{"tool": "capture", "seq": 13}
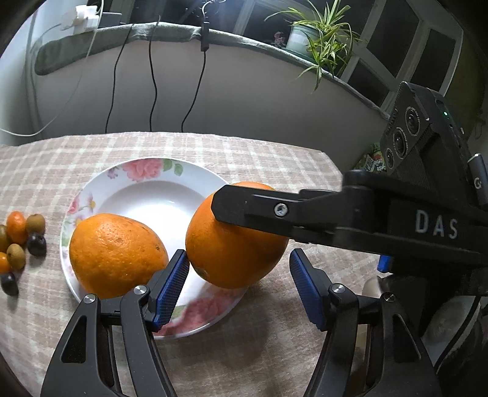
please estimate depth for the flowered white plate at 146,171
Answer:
The camera depth at the flowered white plate at 146,171 is 18.6 centimeters.
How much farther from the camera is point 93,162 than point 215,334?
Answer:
In this image, point 93,162 is behind point 215,334 by roughly 7.6 centimeters.
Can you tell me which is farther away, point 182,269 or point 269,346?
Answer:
Comparing how far point 182,269 and point 269,346 are from the camera, the farther is point 269,346.
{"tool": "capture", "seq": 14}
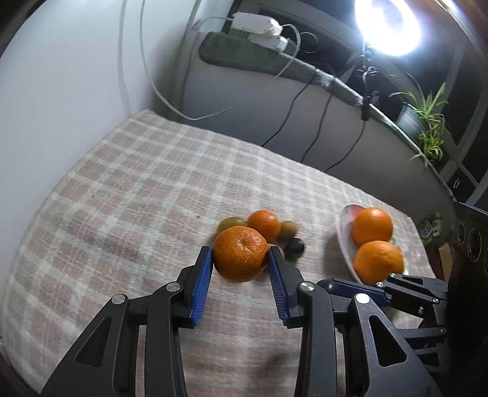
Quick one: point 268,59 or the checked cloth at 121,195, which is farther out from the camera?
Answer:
In terms of distance to the camera, between the checked cloth at 121,195 and point 268,59 the larger belongs to point 268,59.
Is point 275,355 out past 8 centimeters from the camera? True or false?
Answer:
True
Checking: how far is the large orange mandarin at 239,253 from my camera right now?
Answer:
Along the camera's viewing axis, the large orange mandarin at 239,253 is 11.0 centimeters out.
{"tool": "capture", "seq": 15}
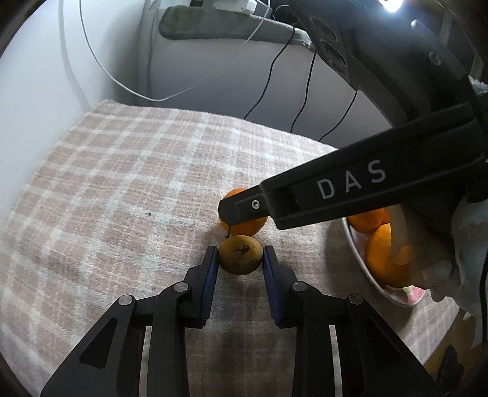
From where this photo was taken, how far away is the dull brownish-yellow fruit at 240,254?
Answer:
The dull brownish-yellow fruit at 240,254 is at a depth of 11.5 centimeters.
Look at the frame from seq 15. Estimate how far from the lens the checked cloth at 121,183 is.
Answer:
From the lens, the checked cloth at 121,183 is about 15.3 centimeters away.
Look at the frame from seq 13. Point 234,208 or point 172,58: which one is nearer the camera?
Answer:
Between point 234,208 and point 172,58, the one that comes first in depth is point 234,208.
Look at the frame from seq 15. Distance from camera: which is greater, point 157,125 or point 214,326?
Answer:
Of point 157,125 and point 214,326, the one farther from the camera is point 157,125.
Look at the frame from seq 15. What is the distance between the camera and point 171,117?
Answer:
Point 171,117 sits 24.2 centimeters from the camera.
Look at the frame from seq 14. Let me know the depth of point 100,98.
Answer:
The photo places point 100,98 at a depth of 18.4 centimeters.
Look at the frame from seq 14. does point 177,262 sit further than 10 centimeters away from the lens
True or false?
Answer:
True
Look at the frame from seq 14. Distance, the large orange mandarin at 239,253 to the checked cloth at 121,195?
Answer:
distance from the large orange mandarin at 239,253 to the checked cloth at 121,195 is roughly 15.6 centimeters
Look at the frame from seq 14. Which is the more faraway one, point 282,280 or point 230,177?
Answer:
Between point 282,280 and point 230,177, the object deeper in the scene is point 230,177.
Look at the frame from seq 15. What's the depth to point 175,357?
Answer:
Point 175,357 is at a depth of 4.1 centimeters.
